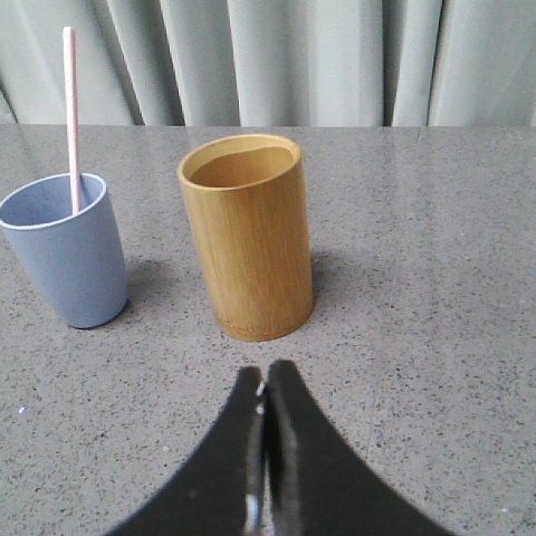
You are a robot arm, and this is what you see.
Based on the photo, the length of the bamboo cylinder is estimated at 15 cm.
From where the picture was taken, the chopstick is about 41 cm away.
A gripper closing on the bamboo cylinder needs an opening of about 8 cm.
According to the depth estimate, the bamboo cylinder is 34 cm from the camera.
